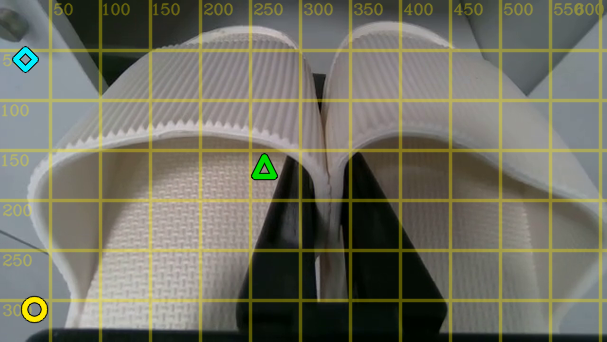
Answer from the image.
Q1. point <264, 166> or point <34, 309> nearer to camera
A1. point <264, 166>

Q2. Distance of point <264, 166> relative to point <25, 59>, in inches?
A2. 6.8 inches

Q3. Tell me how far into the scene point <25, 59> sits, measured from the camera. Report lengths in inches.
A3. 7.3 inches

